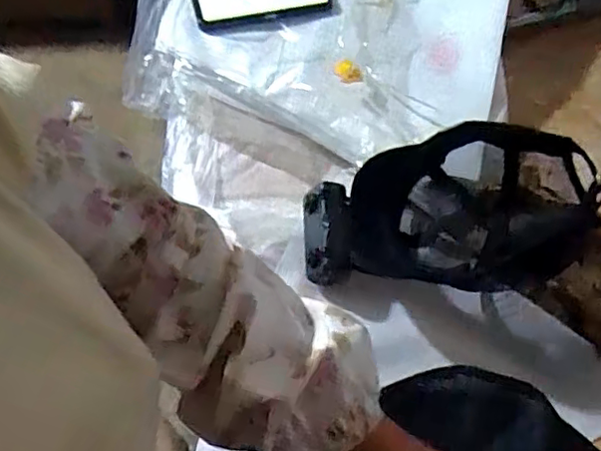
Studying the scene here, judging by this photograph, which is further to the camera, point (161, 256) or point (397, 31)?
point (397, 31)

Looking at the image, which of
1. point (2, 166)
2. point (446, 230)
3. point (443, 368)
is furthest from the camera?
point (446, 230)

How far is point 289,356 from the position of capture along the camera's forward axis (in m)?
0.365

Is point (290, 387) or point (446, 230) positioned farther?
point (446, 230)

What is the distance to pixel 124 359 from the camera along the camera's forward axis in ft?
1.034

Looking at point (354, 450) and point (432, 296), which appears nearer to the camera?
point (354, 450)

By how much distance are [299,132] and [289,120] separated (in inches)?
0.69

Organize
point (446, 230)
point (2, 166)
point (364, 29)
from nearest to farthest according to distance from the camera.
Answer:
point (2, 166)
point (446, 230)
point (364, 29)

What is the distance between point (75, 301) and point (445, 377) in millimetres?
385

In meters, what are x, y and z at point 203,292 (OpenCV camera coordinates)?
(-0.060, 0.042, 0.378)

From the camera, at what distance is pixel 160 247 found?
36.2 centimetres

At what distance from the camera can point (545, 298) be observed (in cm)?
58.6

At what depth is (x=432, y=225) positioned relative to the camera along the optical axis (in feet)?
2.075

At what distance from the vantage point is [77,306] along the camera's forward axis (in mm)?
295

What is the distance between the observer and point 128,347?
321 mm

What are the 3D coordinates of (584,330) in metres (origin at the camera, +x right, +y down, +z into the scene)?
(0.280, 0.103, 0.572)

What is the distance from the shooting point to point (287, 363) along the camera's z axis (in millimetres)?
362

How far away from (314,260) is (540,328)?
23.4cm

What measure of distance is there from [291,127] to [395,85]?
130 mm

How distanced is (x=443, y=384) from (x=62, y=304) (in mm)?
392

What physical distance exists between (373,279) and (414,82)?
24.7cm

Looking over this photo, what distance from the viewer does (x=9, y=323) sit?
0.855 ft

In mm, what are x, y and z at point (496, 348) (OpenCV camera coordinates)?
(198, 124, 589)
